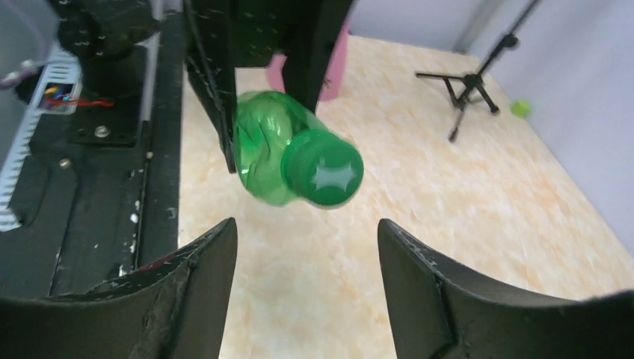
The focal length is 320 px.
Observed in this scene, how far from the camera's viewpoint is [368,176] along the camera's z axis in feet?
1.554

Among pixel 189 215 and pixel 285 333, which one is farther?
pixel 189 215

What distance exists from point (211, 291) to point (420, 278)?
2.67 inches

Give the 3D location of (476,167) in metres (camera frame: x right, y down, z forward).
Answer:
(0.277, -0.024, 0.559)

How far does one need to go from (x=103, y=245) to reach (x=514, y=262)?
51.2cm

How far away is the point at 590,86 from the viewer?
59.7 cm

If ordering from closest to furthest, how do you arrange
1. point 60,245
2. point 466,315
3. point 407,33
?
point 466,315
point 60,245
point 407,33

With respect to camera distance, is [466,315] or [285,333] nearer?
[466,315]

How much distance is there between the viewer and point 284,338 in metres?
0.314

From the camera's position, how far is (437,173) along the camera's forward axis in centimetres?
52.1

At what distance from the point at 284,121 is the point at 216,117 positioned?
73 mm

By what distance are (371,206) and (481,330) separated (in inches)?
15.12

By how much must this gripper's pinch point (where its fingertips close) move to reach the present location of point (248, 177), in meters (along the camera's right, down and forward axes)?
(-0.032, -0.023, 0.023)

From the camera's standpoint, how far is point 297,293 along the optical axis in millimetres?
344

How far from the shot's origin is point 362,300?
35.9 cm

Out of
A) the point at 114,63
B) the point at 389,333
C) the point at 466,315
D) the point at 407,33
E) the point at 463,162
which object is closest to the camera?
the point at 466,315

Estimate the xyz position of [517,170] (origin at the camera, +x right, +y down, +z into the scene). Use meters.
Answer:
(0.368, -0.020, 0.588)

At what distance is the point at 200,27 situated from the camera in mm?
160

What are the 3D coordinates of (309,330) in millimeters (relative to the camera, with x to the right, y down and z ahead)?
(-7, 149, 324)

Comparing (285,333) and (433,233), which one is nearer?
(285,333)

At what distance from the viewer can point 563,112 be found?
643mm

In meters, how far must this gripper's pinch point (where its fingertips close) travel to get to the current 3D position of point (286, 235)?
0.237

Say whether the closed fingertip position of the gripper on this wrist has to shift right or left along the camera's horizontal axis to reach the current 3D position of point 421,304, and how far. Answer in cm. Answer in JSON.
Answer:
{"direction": "right", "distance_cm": 3.4}

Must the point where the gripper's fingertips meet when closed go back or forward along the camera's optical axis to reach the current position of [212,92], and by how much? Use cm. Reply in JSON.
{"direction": "forward", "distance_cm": 3.8}

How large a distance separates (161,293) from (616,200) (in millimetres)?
744

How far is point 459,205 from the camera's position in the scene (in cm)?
49.2

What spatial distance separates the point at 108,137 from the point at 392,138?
406 millimetres
